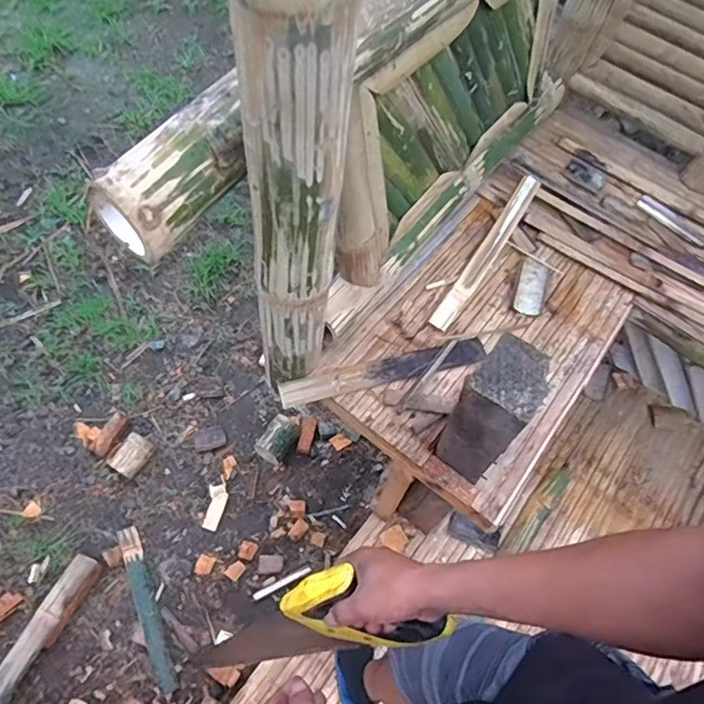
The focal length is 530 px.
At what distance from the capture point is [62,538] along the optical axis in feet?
5.100

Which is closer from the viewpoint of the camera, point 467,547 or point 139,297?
point 467,547

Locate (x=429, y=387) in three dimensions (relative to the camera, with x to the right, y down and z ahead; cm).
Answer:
(14.6, 6.7, 101.2)

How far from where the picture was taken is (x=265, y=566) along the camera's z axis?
61.85 inches

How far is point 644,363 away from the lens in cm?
159.4

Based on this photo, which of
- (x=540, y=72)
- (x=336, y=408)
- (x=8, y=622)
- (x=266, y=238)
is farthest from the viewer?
(x=8, y=622)

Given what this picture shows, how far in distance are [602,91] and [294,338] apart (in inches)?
43.63

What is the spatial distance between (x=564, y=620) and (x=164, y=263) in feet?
6.484

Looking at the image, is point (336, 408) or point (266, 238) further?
point (336, 408)

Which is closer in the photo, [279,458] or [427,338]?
[427,338]

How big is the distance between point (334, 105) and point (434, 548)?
112.8cm

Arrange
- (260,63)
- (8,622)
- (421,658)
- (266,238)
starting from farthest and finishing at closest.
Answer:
(8,622) → (421,658) → (266,238) → (260,63)

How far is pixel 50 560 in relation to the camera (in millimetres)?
1523

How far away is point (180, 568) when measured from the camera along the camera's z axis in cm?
154.7

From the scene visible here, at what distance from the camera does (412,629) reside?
55.2cm

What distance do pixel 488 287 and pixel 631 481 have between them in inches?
30.12

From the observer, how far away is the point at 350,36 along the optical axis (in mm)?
442

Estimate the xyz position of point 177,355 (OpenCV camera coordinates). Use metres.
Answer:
(-0.613, 0.011, 1.878)

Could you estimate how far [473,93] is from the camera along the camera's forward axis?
3.540ft

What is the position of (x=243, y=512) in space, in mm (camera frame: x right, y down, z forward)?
(-333, 491, 1636)

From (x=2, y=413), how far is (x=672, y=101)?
213.4 centimetres

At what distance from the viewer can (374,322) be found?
1.092 meters

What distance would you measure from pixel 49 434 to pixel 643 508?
1.789 metres
